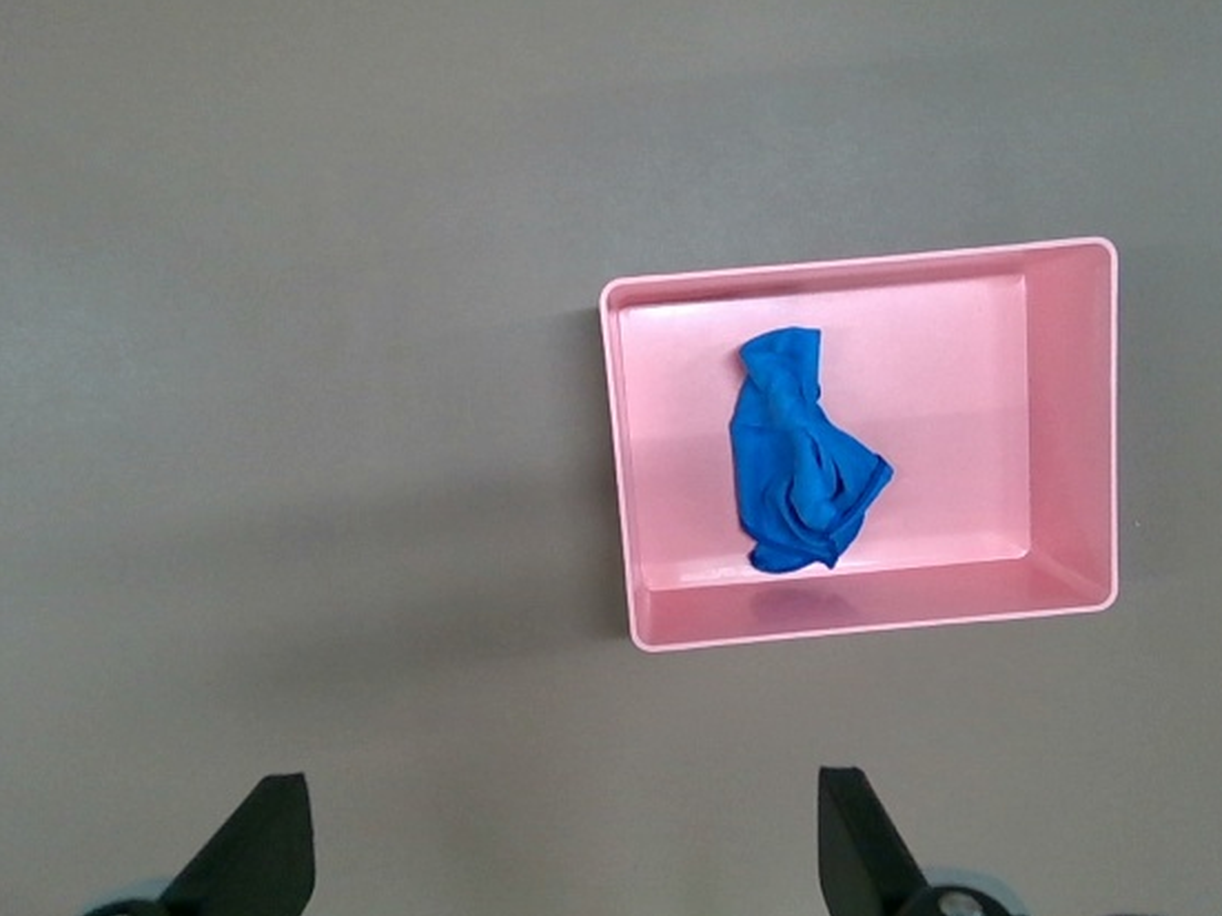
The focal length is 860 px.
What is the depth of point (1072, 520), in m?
0.587
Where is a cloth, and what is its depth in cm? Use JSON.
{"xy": [799, 455], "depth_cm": 57.9}
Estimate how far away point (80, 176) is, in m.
0.603
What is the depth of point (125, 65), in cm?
59.1
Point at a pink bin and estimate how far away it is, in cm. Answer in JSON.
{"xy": [1016, 449], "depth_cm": 63.0}
